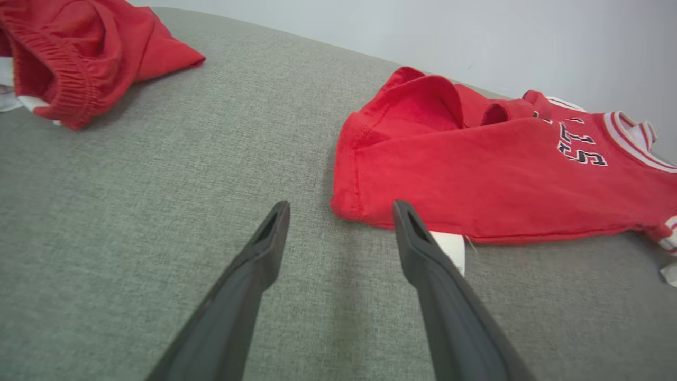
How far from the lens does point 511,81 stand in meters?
0.578

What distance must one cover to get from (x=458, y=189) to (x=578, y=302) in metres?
0.105

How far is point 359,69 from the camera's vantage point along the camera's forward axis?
302 millimetres

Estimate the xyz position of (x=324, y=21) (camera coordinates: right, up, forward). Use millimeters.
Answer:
(-24, 326, 517)

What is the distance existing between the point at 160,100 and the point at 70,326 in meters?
0.143

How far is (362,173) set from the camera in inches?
6.47

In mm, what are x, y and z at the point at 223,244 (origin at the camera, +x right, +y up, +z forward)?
(-57, -31, 131)

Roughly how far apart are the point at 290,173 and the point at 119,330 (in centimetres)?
11.0

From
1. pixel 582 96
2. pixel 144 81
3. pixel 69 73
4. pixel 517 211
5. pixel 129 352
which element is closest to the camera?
pixel 129 352

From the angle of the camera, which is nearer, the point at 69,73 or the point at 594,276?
the point at 69,73

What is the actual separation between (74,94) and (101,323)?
116mm

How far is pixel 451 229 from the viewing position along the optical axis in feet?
0.511

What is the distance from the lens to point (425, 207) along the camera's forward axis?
6.08 inches

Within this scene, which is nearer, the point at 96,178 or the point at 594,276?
the point at 96,178

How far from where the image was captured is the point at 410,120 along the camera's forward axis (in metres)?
0.208

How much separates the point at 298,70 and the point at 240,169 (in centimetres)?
14.3

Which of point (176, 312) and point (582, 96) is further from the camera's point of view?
point (582, 96)

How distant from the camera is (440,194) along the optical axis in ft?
0.532

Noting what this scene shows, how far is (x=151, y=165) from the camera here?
14.6cm

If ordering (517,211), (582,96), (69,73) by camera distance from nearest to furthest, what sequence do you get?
(69,73)
(517,211)
(582,96)

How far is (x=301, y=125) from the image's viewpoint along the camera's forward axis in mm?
195

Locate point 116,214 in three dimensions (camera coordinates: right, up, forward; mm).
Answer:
(-111, -15, 127)

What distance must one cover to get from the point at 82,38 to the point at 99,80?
4.0 cm
